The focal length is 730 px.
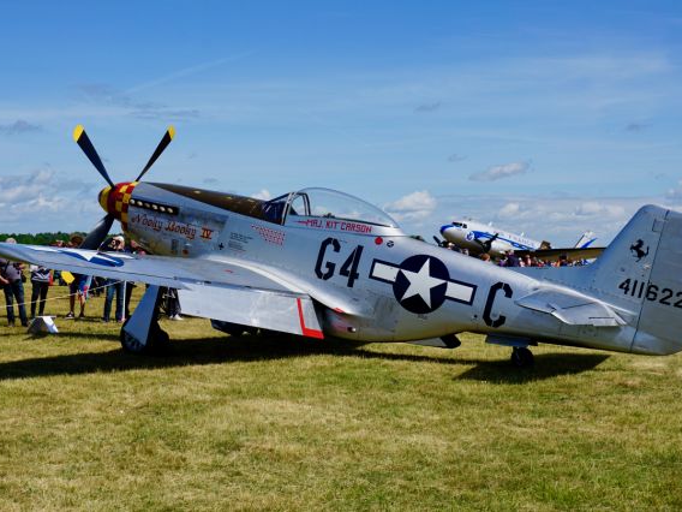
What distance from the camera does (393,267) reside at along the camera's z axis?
31.8ft

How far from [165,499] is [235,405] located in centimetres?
265

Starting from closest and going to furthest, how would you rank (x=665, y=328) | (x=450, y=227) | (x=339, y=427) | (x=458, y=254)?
(x=339, y=427) → (x=665, y=328) → (x=458, y=254) → (x=450, y=227)

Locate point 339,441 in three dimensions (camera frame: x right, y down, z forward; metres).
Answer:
(-0.01, 1.54, 6.04)

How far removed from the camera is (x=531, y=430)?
6.40 m

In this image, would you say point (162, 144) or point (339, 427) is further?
point (162, 144)

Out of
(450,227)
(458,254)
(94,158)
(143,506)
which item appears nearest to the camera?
(143,506)

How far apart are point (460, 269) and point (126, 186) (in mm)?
6410

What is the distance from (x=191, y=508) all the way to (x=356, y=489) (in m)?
1.08

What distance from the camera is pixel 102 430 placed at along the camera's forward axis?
635cm

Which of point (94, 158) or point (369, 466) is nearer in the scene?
point (369, 466)

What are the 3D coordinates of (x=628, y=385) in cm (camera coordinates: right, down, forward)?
(332, 149, 836)

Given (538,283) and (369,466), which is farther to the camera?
(538,283)

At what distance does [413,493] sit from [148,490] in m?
1.77

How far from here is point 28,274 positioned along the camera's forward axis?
132 feet

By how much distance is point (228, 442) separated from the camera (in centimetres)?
599

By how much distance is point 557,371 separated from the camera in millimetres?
9076

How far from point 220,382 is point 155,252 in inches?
171

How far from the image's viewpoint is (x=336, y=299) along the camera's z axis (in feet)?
33.1

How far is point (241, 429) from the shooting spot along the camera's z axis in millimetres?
6416

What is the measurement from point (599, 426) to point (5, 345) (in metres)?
8.89

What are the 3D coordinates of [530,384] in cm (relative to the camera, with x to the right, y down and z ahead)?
(218, 148, 838)

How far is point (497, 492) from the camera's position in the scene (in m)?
4.82
